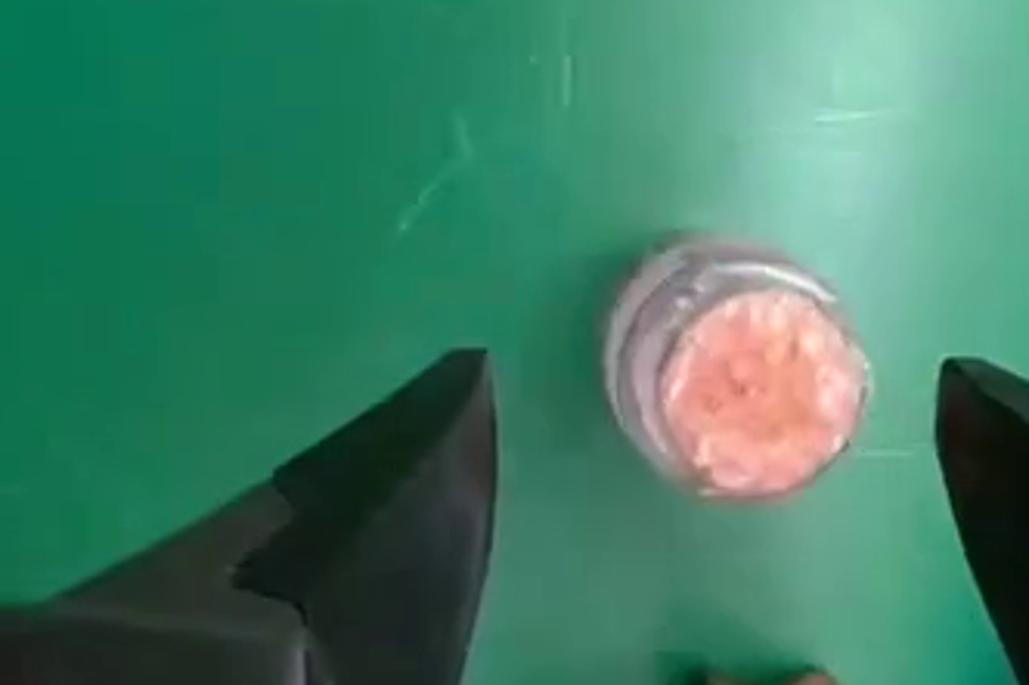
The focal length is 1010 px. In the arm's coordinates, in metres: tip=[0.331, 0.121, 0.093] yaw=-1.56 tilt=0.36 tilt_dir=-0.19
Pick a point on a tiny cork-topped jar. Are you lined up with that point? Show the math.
Tiny cork-topped jar: pixel (733, 370)
Where the gripper would land: (673, 340)
Offset right in the image ≈ 0.009 m
Offset up in the image ≈ -0.005 m
Image right, in the arm's axes = (cos(yaw), sin(yaw)) = (cos(-1.56), sin(-1.56)) = (0.011, -1.000)
Image up, in the arm's axes = (-sin(yaw), cos(yaw)) = (1.000, 0.011)
Move = offset right × image right + offset up × image up = 0.009 × (0.011, -1.000) + (-0.005) × (1.000, 0.011) = (-0.005, -0.009) m
New position = tip + move = (0.331, 0.121) + (-0.005, -0.009) = (0.326, 0.112) m
Distance to move = √((-0.005)² + (-0.009)²) = 0.010 m
Lined up (within 0.02 m)? 0.010 < 0.02, so yes
